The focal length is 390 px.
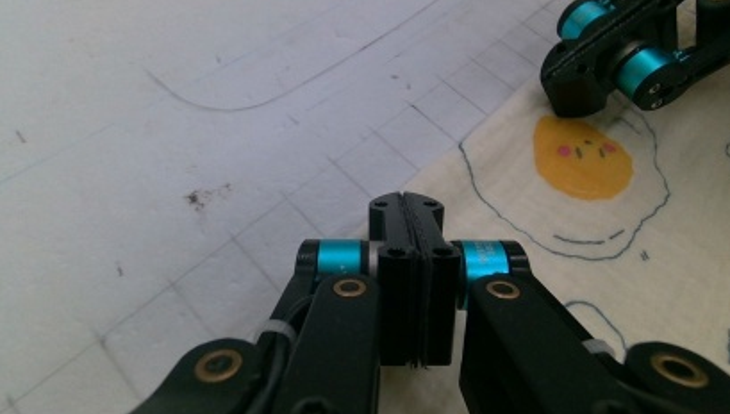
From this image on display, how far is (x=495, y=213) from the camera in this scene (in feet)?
0.416

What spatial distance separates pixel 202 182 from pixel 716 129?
201mm

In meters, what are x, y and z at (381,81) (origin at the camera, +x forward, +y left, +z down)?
(0.149, -0.006, -0.048)

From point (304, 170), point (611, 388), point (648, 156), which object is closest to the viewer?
point (611, 388)

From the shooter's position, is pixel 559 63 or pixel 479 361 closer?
pixel 479 361

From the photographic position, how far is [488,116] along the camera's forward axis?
14.7 cm

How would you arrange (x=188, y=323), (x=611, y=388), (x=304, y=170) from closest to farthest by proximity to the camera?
(x=611, y=388), (x=188, y=323), (x=304, y=170)

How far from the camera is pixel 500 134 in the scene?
14.4 cm

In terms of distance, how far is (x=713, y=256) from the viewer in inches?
5.11

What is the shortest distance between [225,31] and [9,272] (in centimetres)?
10.7

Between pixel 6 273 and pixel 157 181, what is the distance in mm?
43

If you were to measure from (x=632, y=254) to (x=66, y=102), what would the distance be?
0.633ft

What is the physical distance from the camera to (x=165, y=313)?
100mm

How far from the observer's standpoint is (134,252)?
0.348ft

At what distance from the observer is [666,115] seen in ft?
0.523

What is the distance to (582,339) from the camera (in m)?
0.062

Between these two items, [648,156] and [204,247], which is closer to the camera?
[204,247]

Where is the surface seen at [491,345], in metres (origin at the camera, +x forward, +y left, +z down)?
(0.061, -0.020, 0.022)

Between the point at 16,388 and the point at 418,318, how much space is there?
3.67 inches

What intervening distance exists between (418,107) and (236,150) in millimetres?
67

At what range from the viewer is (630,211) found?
13.5 centimetres

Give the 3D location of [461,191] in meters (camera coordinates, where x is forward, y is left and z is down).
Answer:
(0.129, -0.032, -0.005)

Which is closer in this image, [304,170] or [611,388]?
[611,388]
